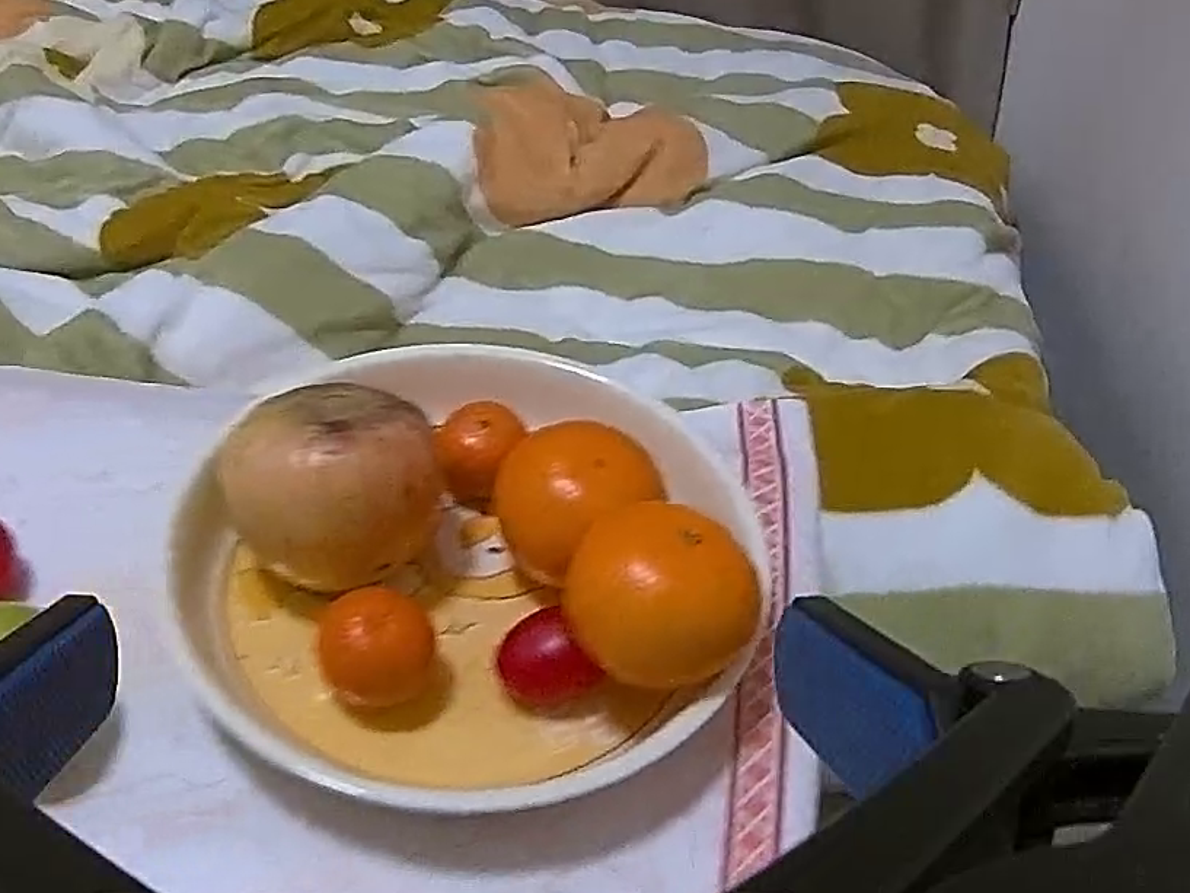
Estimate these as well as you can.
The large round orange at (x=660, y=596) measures 5.2 cm across.
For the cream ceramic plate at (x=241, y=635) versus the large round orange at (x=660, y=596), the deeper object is the cream ceramic plate.
